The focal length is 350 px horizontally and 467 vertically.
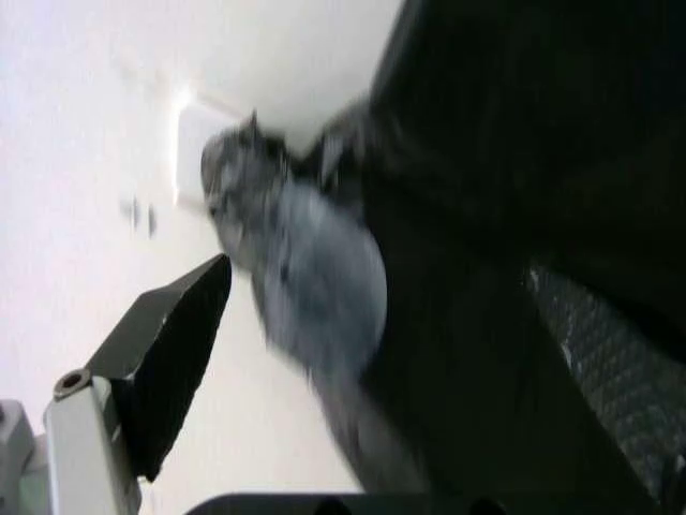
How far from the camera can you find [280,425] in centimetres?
26.3

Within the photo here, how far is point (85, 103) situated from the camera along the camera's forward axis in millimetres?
207

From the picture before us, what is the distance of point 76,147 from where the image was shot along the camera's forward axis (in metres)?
0.221

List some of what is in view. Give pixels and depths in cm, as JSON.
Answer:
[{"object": "knot", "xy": [311, 280], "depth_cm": 13.8}]

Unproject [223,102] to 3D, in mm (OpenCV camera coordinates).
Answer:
(-60, -61, 180)

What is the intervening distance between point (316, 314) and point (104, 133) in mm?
169

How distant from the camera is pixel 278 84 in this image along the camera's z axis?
6.62 inches

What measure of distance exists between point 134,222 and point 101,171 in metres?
0.031

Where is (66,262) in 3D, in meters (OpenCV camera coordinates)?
(-0.209, 0.001, 0.266)

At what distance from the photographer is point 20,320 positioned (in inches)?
12.33

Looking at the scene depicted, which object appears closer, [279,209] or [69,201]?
[279,209]

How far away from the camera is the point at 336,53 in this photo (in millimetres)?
155

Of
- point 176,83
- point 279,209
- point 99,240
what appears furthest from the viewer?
point 99,240

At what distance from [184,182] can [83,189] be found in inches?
3.36

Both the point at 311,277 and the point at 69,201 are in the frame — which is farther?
the point at 69,201

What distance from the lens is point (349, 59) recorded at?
0.504 ft

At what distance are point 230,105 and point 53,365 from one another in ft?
0.954

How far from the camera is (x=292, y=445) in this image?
10.57 inches
